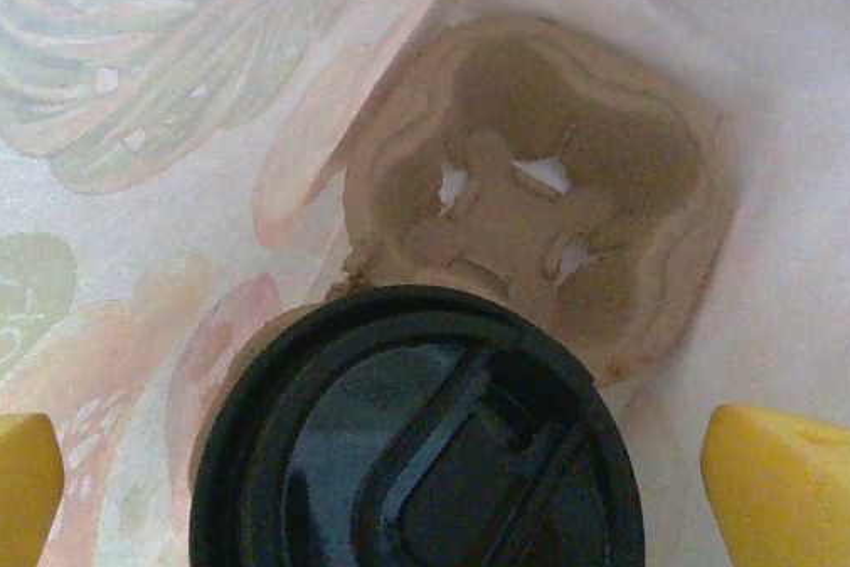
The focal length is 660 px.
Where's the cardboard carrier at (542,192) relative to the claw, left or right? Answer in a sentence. The side of the gripper that the cardboard carrier at (542,192) is on is the right.
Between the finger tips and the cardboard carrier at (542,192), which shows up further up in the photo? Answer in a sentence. In the photo, the cardboard carrier at (542,192) appears further up.
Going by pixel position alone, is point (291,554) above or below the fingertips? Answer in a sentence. Point (291,554) appears below the fingertips in the picture.
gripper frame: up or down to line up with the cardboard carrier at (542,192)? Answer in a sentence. In the gripper's own frame, pointing straight at the cardboard carrier at (542,192) requires the gripper to move down.
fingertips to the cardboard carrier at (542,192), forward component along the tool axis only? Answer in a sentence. The approach depth from the fingertips to the cardboard carrier at (542,192) is about 15.7 cm.
